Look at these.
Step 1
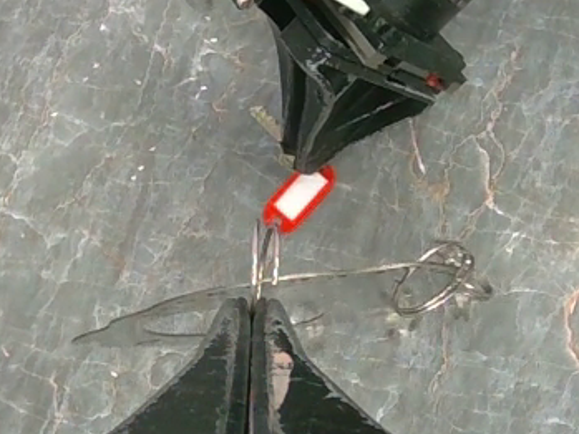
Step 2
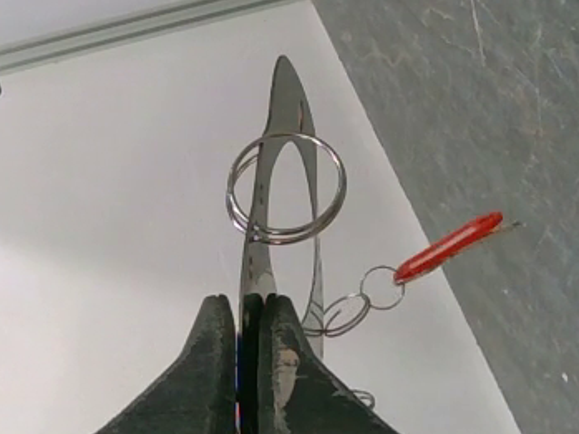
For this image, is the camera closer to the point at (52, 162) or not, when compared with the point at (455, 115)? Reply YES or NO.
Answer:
NO
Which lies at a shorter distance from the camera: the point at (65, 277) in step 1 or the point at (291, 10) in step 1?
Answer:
point at (291, 10) in step 1
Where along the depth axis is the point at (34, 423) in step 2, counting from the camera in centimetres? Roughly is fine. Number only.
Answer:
78
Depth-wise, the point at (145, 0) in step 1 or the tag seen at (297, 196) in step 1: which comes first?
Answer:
tag seen at (297, 196) in step 1
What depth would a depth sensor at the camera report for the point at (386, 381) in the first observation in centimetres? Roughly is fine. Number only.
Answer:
37
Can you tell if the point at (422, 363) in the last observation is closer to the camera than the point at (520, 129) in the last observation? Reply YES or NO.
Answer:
NO
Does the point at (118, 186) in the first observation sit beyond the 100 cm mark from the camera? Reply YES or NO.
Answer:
NO
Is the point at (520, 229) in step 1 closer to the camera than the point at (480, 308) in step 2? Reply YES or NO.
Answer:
YES
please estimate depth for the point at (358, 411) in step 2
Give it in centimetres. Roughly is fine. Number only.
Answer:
9
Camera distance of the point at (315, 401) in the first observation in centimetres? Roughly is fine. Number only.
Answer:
9
